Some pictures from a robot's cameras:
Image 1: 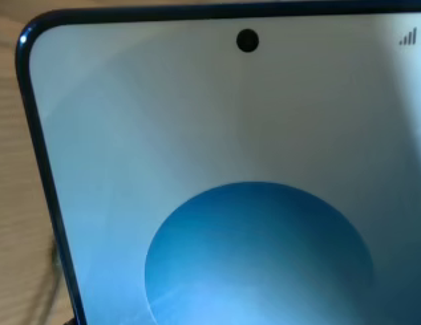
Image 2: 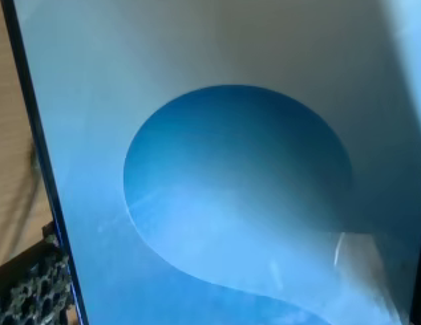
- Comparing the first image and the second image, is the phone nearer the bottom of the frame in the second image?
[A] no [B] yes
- A
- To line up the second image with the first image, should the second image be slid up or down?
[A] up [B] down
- B
